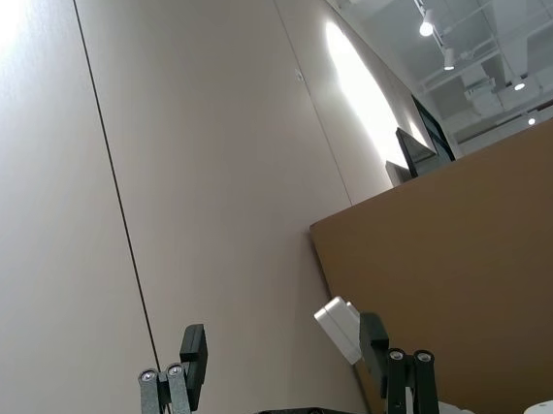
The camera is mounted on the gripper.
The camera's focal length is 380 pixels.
Query: If you stretched a string from the spot at pixel <463, 368> straight to the spot at pixel <283, 161>, how long would it be? Tell me briefly.
Result: Straight line: 0.653 m.
Query: Depth of the spot at pixel <283, 161> from the viewer? Tell me briefly.
Result: Close to 1.073 m.
Query: Checking: how far is the spot at pixel <306, 59> from the spot at pixel <211, 242>? Tell me briefly.
Result: roughly 1.069 m
Query: How far away does the spot at pixel <306, 59> sit from the point where this was shot? Tell me briefly.
Result: 1.523 m, roughly.
Query: For this photo, is the spot at pixel <211, 242> or the spot at pixel <1, 58> closer to the camera? Tell me briefly.
Result: The spot at pixel <1, 58>, I think.
